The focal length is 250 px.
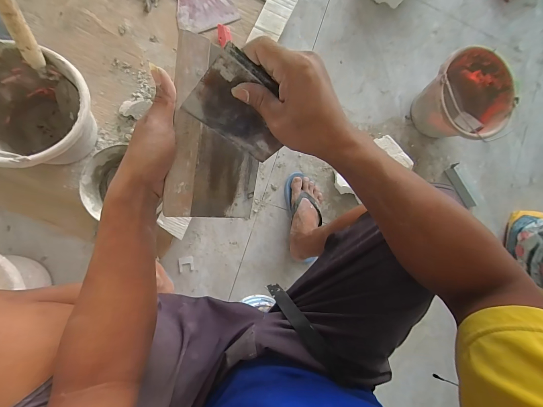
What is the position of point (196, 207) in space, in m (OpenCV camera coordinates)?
(-0.093, 0.005, 0.317)

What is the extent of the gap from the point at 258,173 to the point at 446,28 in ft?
2.709

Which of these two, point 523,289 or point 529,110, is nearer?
point 523,289

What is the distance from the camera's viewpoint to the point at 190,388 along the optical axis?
0.365 metres

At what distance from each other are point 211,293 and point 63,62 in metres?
0.617

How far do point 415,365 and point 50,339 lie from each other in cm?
89.2

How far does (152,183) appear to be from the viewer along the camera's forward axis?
0.902 ft

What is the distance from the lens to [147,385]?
33.9 cm

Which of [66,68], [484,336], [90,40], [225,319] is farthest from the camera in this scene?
[90,40]

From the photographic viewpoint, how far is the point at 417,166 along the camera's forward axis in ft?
2.766

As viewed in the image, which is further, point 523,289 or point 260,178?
point 260,178

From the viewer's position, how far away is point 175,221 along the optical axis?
654 millimetres

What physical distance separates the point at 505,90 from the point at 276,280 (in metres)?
0.847

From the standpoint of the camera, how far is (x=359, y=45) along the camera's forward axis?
2.611 ft

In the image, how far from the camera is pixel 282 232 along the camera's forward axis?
0.751m

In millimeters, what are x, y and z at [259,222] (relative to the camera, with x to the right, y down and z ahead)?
(-36, 57, 740)

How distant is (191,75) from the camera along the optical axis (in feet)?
0.883

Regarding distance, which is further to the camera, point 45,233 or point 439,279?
point 45,233

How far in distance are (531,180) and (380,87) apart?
659 millimetres

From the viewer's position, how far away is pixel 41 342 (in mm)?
273

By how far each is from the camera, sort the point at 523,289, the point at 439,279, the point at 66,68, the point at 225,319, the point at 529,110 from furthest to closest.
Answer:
the point at 529,110, the point at 66,68, the point at 225,319, the point at 439,279, the point at 523,289

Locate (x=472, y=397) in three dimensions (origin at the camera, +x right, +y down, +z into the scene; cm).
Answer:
(16.4, 15.9, 20.8)

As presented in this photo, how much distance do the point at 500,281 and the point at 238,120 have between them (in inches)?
12.48
